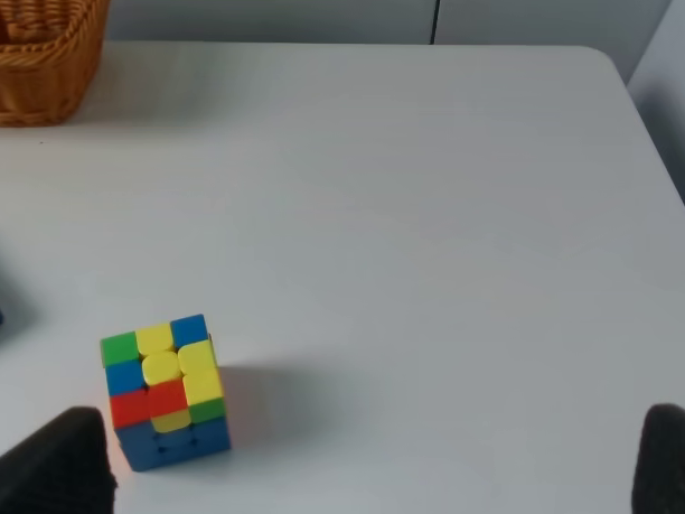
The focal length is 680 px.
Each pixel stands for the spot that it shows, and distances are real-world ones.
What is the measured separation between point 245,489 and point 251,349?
0.286ft

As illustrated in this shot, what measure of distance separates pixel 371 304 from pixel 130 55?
320 millimetres

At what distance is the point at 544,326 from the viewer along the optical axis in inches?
18.02

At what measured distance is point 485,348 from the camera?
444 millimetres

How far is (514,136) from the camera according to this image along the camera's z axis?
0.572 metres

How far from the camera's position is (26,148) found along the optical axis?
0.520m

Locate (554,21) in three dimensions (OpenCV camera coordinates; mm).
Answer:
(223, -247, 719)

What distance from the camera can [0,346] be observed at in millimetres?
419

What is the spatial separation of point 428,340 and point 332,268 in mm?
84

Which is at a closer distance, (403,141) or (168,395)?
(168,395)

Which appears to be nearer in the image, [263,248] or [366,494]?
[366,494]

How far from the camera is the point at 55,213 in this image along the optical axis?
48.5cm

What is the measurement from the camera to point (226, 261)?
18.53 inches

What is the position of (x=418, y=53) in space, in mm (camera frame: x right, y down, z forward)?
(70, -188, 631)

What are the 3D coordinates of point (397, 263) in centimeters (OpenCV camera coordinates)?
(3.9, 0.5, 48.1)

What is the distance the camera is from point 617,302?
18.69 inches

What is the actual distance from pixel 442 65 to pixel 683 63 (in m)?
0.258

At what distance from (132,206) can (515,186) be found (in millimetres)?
291

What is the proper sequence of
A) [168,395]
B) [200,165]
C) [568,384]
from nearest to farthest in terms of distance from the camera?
1. [168,395]
2. [568,384]
3. [200,165]

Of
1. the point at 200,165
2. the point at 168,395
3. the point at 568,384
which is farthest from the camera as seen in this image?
the point at 200,165

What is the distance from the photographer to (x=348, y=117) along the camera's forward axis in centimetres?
57.1

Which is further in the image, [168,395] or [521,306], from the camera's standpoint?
[521,306]

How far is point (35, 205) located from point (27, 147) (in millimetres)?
60
